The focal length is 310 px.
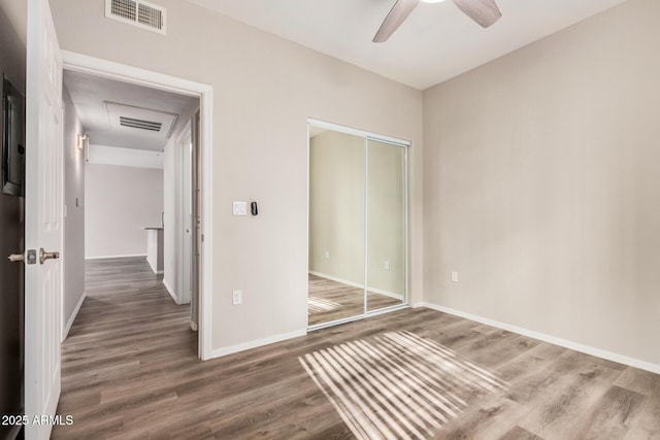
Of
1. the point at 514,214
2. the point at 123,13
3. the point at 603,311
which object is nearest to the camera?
the point at 123,13

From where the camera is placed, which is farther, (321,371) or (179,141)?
(179,141)

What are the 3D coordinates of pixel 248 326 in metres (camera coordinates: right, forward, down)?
(-0.72, 2.76, 0.94)

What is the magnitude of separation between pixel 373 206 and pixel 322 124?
1216mm

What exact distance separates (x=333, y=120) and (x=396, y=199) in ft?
4.50

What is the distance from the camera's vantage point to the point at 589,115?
2699mm

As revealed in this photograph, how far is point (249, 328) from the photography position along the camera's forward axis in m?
2.77

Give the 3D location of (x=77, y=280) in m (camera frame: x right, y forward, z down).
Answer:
(-3.15, 3.91, 0.76)

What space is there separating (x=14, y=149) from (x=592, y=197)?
4055mm

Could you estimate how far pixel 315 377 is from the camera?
7.41 ft

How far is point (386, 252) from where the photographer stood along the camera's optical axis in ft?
13.3

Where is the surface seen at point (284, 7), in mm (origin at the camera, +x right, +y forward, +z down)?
(-372, 2537, -1722)

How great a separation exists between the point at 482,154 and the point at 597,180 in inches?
42.9

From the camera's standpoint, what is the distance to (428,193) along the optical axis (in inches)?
161

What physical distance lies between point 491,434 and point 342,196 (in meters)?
2.76

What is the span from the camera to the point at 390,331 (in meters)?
3.21

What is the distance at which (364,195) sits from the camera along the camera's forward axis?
149 inches

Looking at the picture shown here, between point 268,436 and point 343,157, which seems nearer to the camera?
point 268,436

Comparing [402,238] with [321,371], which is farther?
[402,238]

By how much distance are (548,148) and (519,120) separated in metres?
0.42

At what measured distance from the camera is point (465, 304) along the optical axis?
3654mm

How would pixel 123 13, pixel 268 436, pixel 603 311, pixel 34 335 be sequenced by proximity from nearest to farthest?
pixel 34 335 < pixel 268 436 < pixel 123 13 < pixel 603 311

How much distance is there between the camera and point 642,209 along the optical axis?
95.1 inches
